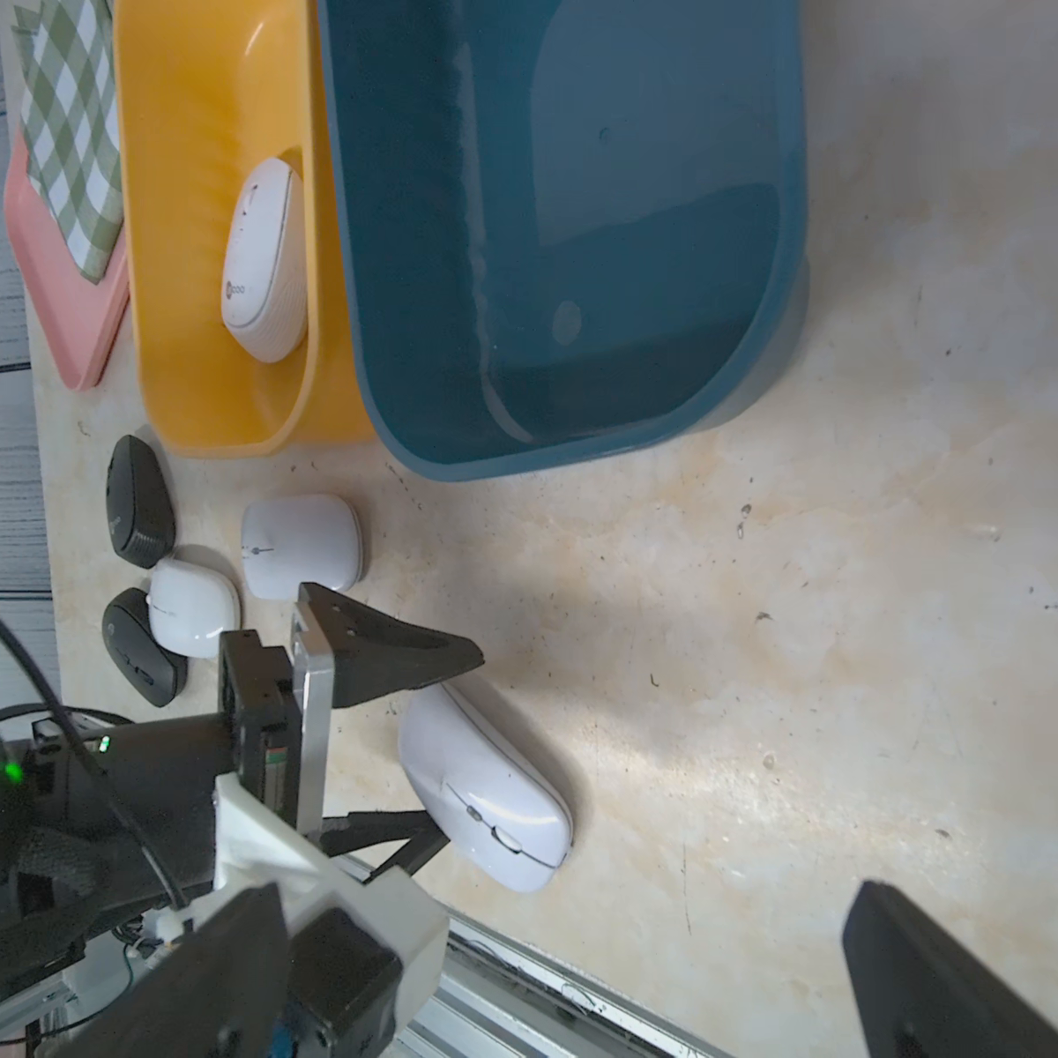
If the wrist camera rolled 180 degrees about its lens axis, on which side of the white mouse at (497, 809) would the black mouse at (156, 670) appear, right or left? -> right
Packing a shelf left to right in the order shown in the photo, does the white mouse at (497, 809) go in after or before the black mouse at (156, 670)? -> after
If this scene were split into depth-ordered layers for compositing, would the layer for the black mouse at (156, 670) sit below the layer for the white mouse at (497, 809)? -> yes
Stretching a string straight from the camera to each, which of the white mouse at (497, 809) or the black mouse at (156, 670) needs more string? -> the black mouse
